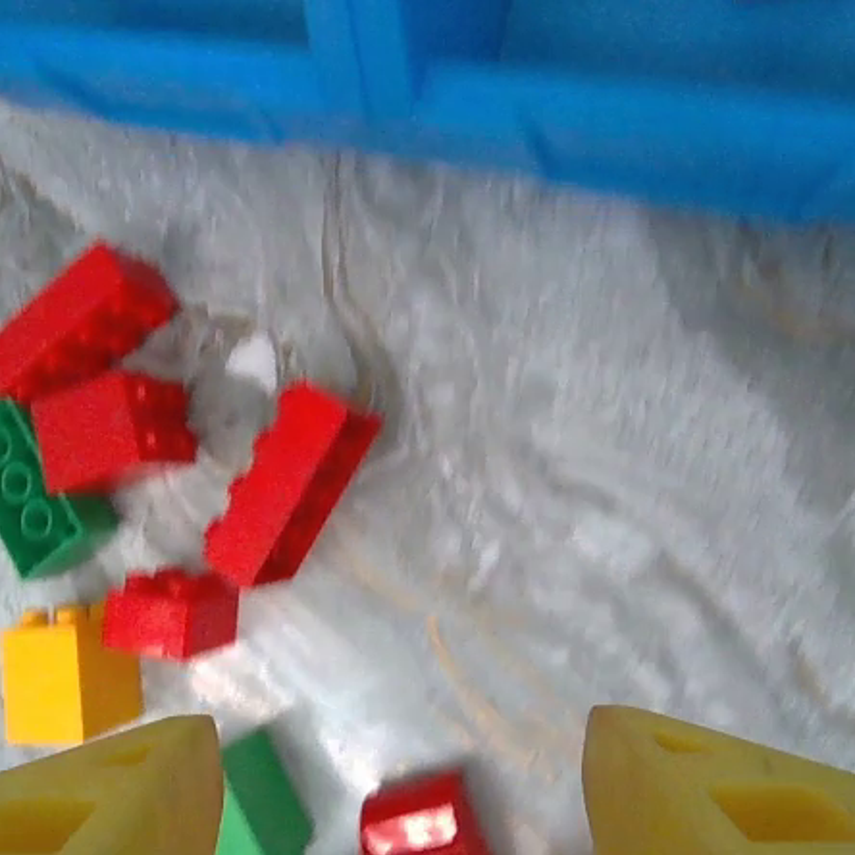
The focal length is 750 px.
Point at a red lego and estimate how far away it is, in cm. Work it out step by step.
Location: (95, 312)
Edge pixels: (0, 396), (149, 265)
Size in the image = √((149 - 0)² + (396 - 265)²) = 198 px
Actual size ≈ 6.8 cm
Depth = focal length · actual size / size in the image = 750 · 6.8 / 198 = 25.8 cm
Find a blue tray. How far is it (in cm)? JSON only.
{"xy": [792, 110], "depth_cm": 16.2}
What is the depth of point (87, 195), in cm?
28.6
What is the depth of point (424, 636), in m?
0.240
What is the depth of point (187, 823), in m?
0.081
